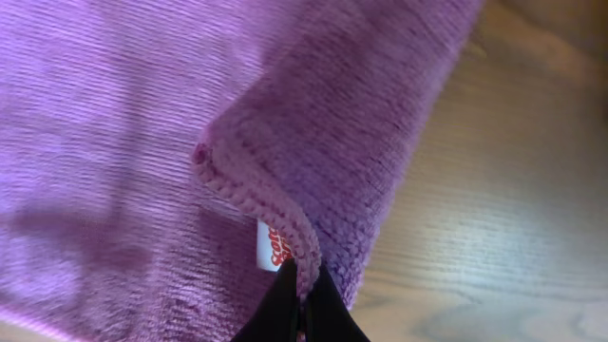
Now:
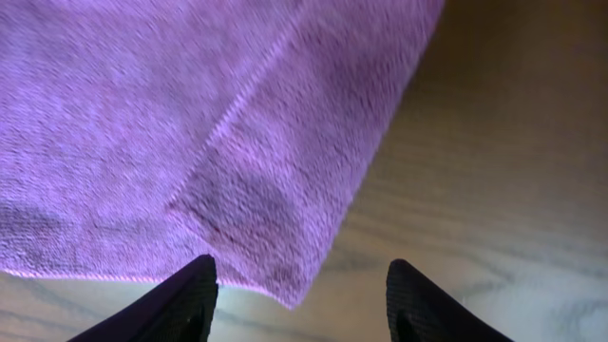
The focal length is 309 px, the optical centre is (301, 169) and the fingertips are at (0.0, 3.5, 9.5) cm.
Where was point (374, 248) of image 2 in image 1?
[387, 291]
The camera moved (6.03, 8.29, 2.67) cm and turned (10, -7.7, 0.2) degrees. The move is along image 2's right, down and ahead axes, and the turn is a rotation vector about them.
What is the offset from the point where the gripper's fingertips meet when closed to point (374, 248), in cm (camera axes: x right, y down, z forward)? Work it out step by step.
In image 1: (387, 291)
Lens distortion: small
Without the rotation = (387, 291) rotated by (-10, 7.7, -0.2) degrees = (445, 367)
Disparity in y = 367 - 248 = 119 px
Pixels from centre = 367 - 169 = 198 px
Depth = (focal length × move down - pixels from centre × move ahead) / disparity = (309 × 8.29 - 198 × 2.67) / 119 = (2561.61 - 528.66) / 119 = 2032.95 / 119 = 17.1 cm
Right of the camera = (x - centre x) × depth / focal length = (374 - 301) × 17.1 / 309 = 4.0 cm
Down from the camera = (y - centre y) × depth / focal length = (248 - 169) × 17.1 / 309 = 4.4 cm
From the fingertips = (right, down, depth) - fingertips = (4.0, 4.4, 17.1) - (0.0, 3.5, 9.5) = (4.0, 0.9, 7.6) cm
Is that point where the fingertips would close? no
